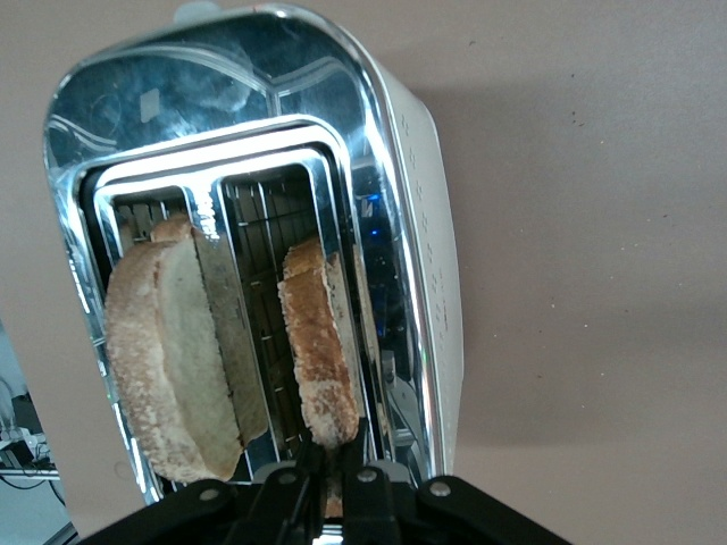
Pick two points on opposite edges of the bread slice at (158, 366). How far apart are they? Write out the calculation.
Real span ≈ 3.7 cm
Endpoints: (115, 377), (219, 353)
Span in pixels = √((219 - 115)² + (377 - 353)²) = 107 px
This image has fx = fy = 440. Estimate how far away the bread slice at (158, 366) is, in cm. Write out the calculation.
Distance = focal length × real span / span in pixels = 440 × 3.7 / 107 = 15.2 cm
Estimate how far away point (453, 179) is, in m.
0.32
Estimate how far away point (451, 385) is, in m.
0.22
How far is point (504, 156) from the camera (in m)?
0.31
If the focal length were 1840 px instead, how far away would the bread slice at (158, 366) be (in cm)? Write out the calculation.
Distance = focal length × real span / span in pixels = 1840 × 3.7 / 107 = 63.6 cm
